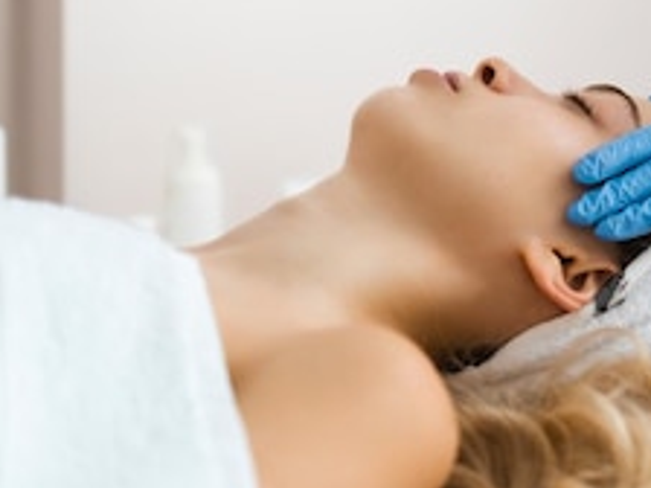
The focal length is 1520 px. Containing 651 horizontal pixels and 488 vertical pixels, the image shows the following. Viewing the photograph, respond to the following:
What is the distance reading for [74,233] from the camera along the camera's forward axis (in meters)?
0.92

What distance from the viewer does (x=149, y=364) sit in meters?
0.83

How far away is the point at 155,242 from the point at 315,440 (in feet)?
0.56

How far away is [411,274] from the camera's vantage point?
1217 mm

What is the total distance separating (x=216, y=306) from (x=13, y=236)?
23 centimetres

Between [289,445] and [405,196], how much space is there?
0.41m

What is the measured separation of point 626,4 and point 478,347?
4.82 feet

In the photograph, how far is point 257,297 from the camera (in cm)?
114

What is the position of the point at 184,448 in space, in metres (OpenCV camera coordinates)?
(-0.07, 0.10, 0.78)

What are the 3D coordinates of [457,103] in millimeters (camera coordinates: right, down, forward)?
(109, -116, 1251)

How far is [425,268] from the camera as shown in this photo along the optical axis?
1221mm

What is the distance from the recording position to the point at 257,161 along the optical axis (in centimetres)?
236

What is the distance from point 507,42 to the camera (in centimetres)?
251

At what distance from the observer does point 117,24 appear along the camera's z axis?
2.26m

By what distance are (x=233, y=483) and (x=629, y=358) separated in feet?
1.43

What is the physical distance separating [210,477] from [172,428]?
4 cm

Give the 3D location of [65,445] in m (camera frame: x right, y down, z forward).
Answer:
(-0.13, 0.10, 0.79)

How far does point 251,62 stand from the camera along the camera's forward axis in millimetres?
2340
